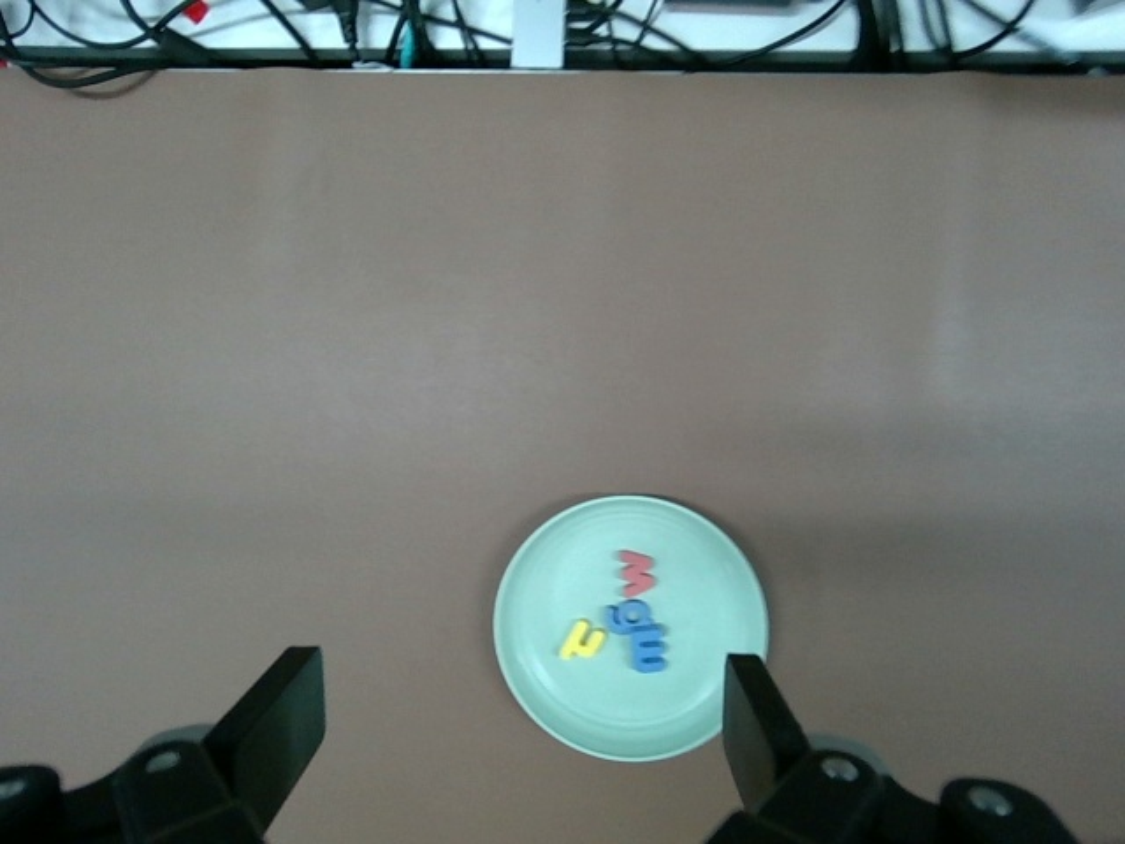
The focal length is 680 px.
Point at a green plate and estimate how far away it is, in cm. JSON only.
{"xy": [616, 711], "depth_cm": 52.5}
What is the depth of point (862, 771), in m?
0.103
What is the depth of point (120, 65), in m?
0.546
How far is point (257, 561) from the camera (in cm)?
54.9
